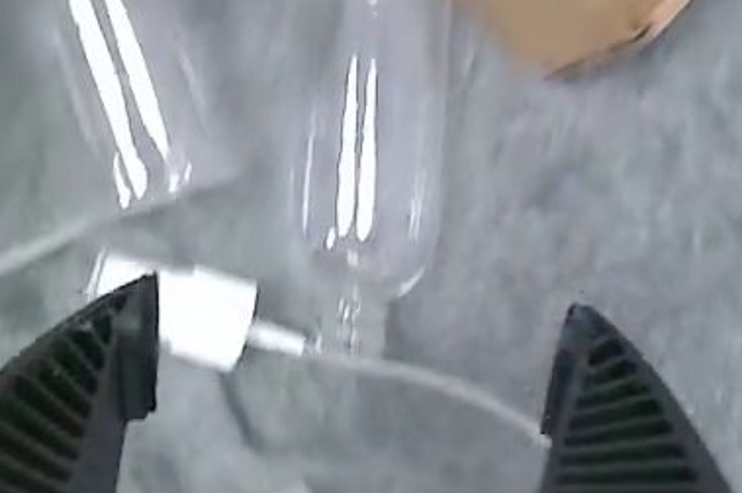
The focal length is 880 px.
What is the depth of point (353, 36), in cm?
25.3
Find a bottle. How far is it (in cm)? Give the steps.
Location: (367, 157)
Opposite edges: (295, 131), (442, 138)
Size in the image = sqrt((442 - 295)^2 + (138 - 131)^2) = 147 px
Real size ≈ 4.3 cm
Depth = focal length * real size / size in the image = 880 * 4.3 / 147 = 25.7 cm
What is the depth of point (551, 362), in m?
0.25
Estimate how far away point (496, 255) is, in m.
0.25
